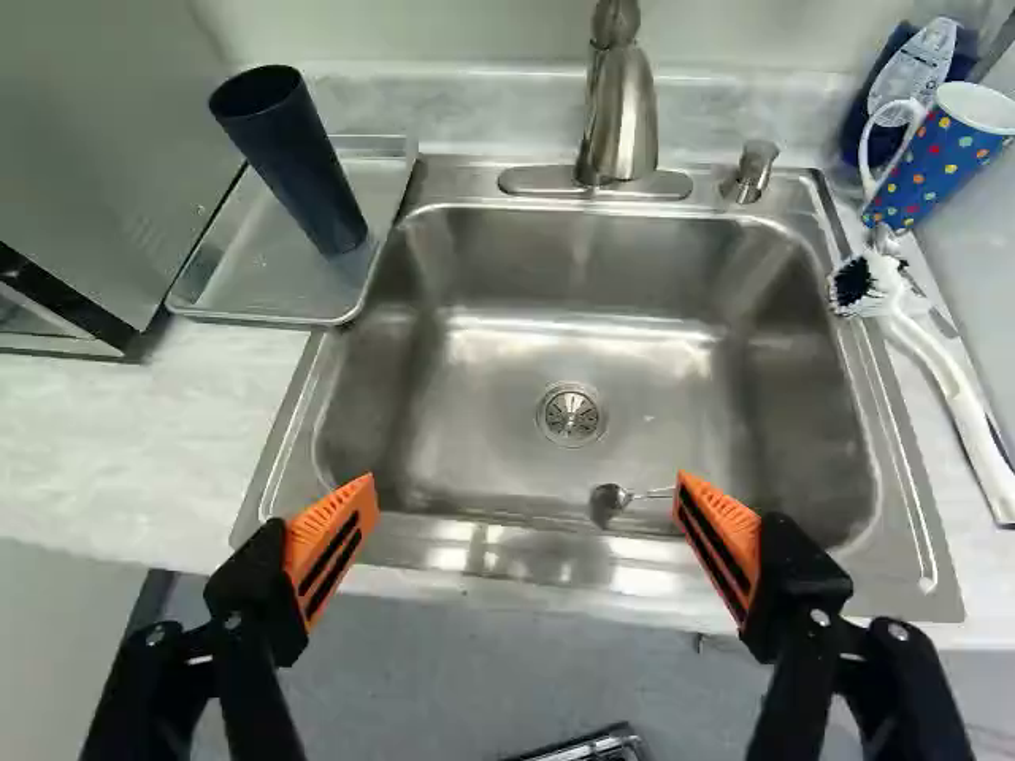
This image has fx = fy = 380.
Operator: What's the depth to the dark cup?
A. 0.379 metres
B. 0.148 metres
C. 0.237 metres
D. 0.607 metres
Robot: A.
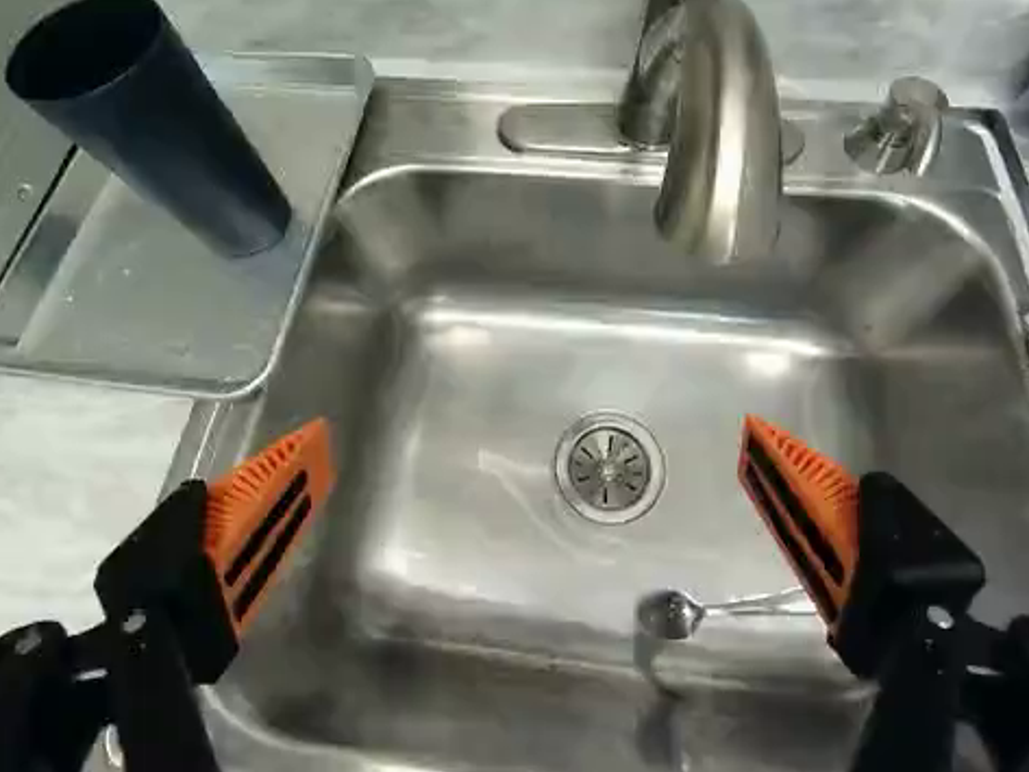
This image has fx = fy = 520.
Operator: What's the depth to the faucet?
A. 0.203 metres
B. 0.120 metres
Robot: A.
